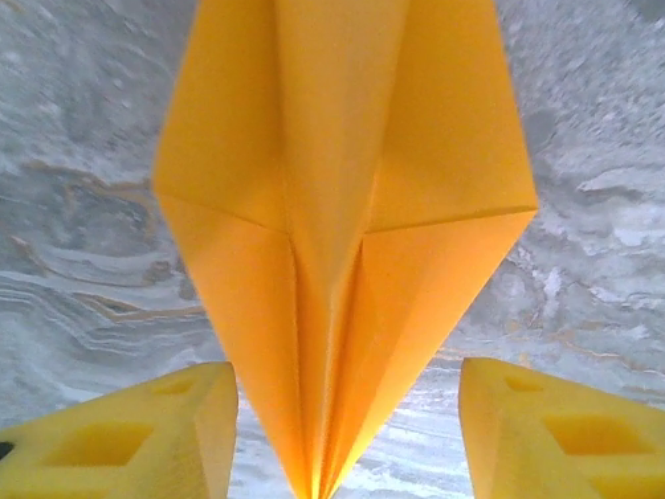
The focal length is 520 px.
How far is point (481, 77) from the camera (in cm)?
11.8
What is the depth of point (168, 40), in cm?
15.6
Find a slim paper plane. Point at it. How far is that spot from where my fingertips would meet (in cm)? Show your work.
Where the fingertips would meet: pixel (345, 388), depth ≈ 9.3 cm
Slim paper plane: pixel (345, 188), depth ≈ 11.6 cm
Forward = object depth - fingertip depth = 11.6 - 9.3 = 2.3 cm
Right of the fingertips ≈ 0.0 cm
Down from the fingertips ≈ -3.6 cm
Distance = sqrt(forward^2 + right^2 + down^2) = sqrt(2.3^2 + 0.0^2 + (-3.6)^2) = 4.3 cm
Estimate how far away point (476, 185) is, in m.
0.121
